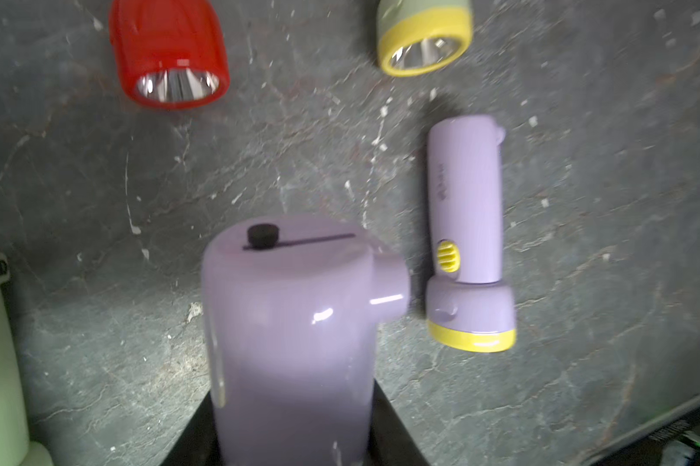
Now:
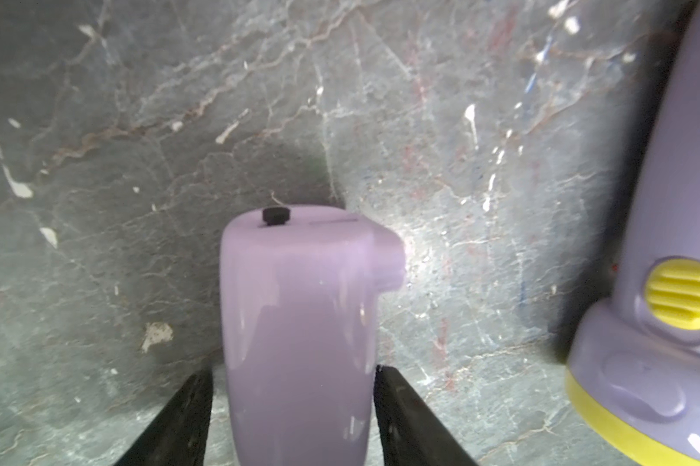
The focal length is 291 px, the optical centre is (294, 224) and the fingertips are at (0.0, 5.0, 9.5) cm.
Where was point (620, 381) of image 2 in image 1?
[438, 308]
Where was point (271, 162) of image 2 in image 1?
[258, 211]
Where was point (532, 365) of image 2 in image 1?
[412, 320]
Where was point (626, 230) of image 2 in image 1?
[430, 234]
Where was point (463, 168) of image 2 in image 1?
[349, 209]
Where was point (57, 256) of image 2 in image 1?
[148, 264]
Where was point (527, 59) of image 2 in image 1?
[367, 161]
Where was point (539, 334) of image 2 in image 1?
[412, 300]
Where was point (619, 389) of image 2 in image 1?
[438, 310]
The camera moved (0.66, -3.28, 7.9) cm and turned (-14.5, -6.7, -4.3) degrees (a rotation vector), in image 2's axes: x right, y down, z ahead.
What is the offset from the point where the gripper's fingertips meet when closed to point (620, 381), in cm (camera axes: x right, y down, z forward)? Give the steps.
In image 1: (438, 308)
Lens distortion: small
Corrected for the turn = (438, 308) rotated by (14.5, 6.7, 4.3) degrees = (471, 247)
Shift in x = 471 - 620 = -149 px
Pixels from centre = 471 - 294 = 177 px
Depth = (focal length * move right - pixels from centre * move ahead) / shift = (291 * 0.66 - 177 * 7.9) / (-149) = (192.06 - 1398.3) / (-149) = -1206.24 / (-149) = 8.1 cm
Right of the camera ≈ 9.1 cm
Down from the camera ≈ 4.1 cm
From the fingertips = (right, down, depth) - fingertips = (9.1, 4.1, 8.1) - (0.0, 5.0, 9.5) = (9.1, -0.9, -1.4) cm
Between the fingers? no
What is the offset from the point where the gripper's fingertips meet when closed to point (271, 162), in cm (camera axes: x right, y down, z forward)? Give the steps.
In image 1: (258, 211)
Lens distortion: small
Corrected for the turn = (258, 211) rotated by (14.5, 6.7, 4.3) degrees = (295, 134)
Shift in y = 134 - 162 = -28 px
Pixels from centre = 134 - 224 = -90 px
Depth = (focal length * move down - pixels from centre * move ahead) / shift = (291 * (-3.28) - (-90) * 7.9) / (-28) = (-954.48 - (-711)) / (-28) = -243.48 / (-28) = 8.7 cm
Right of the camera ≈ -0.7 cm
Down from the camera ≈ -1.7 cm
From the fingertips = (right, down, depth) - fingertips = (-0.7, -1.7, 8.7) - (0.0, 5.0, 9.5) = (-0.7, -6.7, -0.8) cm
Between the fingers? no
